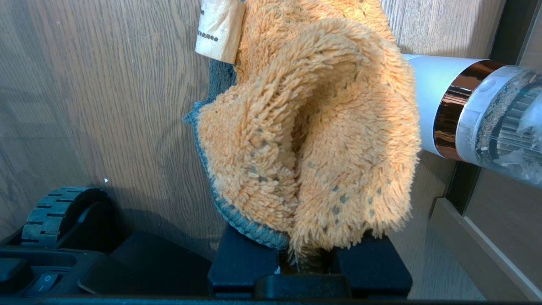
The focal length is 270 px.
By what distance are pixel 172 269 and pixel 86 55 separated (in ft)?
1.13

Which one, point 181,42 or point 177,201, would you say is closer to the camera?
point 181,42

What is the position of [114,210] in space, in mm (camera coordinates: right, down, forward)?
(-286, 109, 498)

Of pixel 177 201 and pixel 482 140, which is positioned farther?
pixel 177 201

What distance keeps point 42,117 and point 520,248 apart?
27.41 inches

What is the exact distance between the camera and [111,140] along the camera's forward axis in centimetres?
44.0

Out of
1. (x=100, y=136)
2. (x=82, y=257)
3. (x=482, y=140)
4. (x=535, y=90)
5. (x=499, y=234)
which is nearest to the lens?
(x=535, y=90)

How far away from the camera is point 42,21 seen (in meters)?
0.37

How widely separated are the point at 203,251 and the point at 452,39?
0.55 meters

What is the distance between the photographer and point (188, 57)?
38.5 cm

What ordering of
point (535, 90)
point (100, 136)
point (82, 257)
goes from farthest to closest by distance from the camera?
1. point (100, 136)
2. point (82, 257)
3. point (535, 90)

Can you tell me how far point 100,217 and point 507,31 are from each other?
652mm

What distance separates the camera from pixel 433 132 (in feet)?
0.65

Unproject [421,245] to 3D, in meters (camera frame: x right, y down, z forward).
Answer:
(0.302, 0.185, 0.529)

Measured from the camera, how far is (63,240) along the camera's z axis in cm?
36.5

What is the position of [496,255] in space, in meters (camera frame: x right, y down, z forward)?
(0.300, 0.136, 0.347)

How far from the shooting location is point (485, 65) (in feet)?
0.58

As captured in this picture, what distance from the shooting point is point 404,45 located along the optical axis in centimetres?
37.3

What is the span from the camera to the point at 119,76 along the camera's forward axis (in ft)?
1.30

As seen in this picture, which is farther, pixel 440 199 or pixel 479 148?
pixel 440 199

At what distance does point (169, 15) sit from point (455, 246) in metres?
0.55

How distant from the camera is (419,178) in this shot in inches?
18.33

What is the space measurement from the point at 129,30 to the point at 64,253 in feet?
0.98
